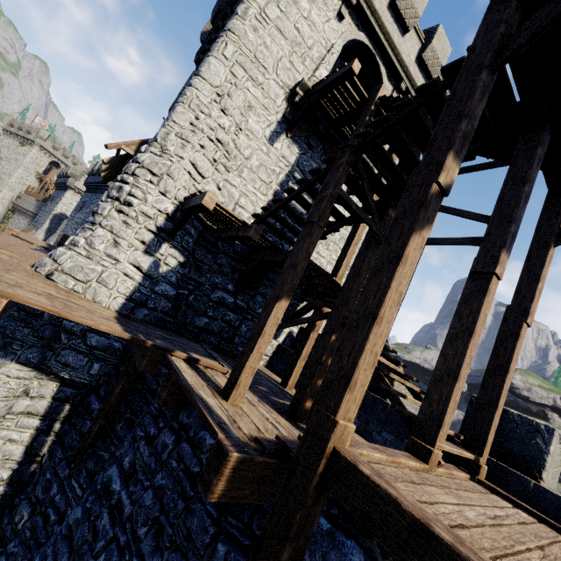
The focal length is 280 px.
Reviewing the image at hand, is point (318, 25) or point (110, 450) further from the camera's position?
point (318, 25)

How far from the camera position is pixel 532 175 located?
430 centimetres

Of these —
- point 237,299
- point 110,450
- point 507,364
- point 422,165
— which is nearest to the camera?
point 422,165

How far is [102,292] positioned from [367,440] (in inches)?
291

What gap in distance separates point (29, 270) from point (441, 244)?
9.03 meters

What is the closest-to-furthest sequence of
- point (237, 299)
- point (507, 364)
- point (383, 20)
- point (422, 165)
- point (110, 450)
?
1. point (422, 165)
2. point (507, 364)
3. point (110, 450)
4. point (237, 299)
5. point (383, 20)

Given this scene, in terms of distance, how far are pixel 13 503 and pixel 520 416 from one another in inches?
404

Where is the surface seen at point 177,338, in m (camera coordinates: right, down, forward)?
(-2.68, 1.52, 7.30)

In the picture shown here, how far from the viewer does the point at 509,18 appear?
3.33 metres

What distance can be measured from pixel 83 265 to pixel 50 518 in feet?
16.8

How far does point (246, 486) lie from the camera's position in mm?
3062

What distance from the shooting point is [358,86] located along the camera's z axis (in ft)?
29.4

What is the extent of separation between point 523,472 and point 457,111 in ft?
19.8

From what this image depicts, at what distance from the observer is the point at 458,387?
379cm

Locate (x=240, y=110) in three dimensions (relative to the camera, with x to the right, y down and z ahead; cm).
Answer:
(-128, -546, 898)

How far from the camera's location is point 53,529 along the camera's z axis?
5129 millimetres

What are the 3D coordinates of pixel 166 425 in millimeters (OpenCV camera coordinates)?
(-1921, 2455, 4746)

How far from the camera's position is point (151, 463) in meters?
4.41

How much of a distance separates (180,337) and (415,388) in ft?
18.9

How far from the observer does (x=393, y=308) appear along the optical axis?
276cm

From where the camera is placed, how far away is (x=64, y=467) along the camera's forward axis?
230 inches

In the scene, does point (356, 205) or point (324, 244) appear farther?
point (324, 244)

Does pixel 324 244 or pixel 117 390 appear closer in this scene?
pixel 117 390
